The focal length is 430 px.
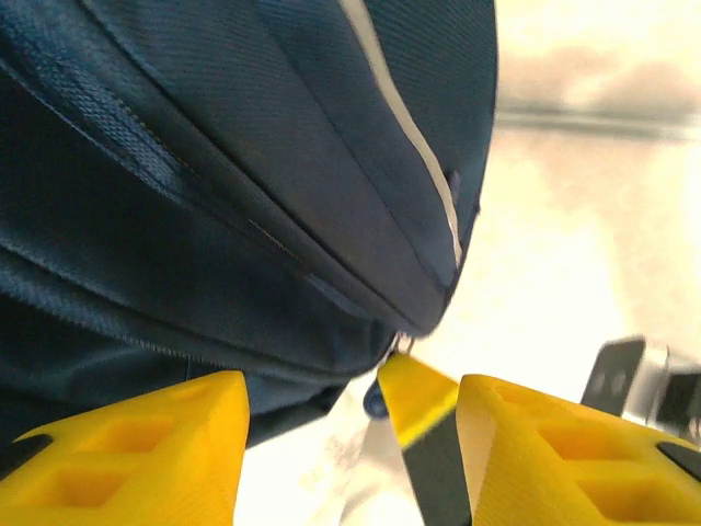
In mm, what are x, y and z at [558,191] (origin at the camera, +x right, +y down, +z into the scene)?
(319, -107, 651)

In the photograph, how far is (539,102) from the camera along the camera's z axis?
666mm

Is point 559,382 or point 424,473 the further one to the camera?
point 559,382

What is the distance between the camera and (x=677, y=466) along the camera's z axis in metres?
0.06

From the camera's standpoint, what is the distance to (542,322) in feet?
1.98

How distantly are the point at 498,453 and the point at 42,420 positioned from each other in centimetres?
12.5

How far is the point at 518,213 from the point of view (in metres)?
0.66

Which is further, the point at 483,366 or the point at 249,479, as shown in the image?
the point at 483,366

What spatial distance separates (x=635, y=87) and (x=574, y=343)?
0.35 metres

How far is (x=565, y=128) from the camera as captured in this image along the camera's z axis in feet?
2.18

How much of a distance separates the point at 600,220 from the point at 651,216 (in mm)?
62

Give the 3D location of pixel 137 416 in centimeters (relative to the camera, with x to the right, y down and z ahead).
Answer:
(-3.5, 2.6, 7.1)

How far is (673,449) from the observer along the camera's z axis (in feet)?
0.20

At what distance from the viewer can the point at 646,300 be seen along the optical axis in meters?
0.56

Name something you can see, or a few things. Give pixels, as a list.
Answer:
- bag (220, 197)

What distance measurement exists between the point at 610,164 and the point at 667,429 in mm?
587

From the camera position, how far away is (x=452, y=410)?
0.16 metres

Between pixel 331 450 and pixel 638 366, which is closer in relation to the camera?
pixel 638 366
